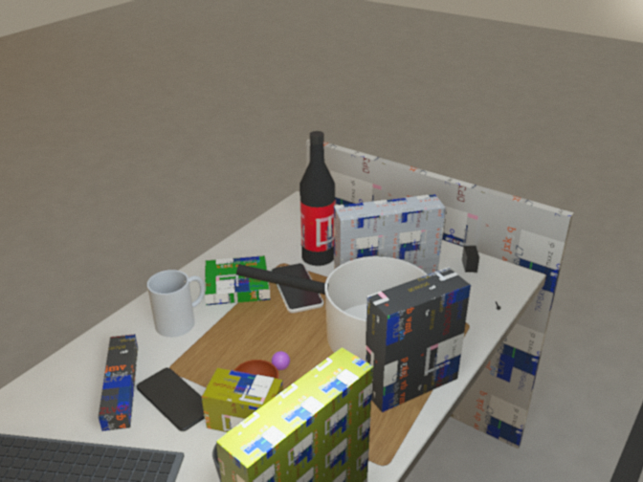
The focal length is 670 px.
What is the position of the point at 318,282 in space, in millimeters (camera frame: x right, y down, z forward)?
(-6, 77, 1248)

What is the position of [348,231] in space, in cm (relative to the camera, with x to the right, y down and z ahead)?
(5.5, -1.8, 136.1)

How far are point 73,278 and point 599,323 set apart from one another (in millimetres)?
1879

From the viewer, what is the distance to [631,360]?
2.127 m

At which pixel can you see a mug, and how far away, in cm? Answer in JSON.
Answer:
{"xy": [173, 305], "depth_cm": 126.1}

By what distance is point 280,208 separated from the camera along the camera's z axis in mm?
1710

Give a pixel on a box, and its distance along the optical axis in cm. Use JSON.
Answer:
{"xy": [232, 285], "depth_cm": 139.0}

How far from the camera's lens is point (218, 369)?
1.116m

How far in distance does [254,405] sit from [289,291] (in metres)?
0.391

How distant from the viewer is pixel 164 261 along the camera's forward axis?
2.600 m

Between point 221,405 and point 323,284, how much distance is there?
302 mm

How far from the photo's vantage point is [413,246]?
141.7 cm

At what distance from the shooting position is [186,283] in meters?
1.306

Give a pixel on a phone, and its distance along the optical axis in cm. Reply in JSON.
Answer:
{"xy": [298, 296], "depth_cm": 139.0}

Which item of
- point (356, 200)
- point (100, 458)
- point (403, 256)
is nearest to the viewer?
point (100, 458)

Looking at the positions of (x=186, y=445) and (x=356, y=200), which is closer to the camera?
(x=186, y=445)

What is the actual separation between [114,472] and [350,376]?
447 millimetres

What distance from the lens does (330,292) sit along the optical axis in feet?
4.215

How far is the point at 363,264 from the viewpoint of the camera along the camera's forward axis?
132.3cm
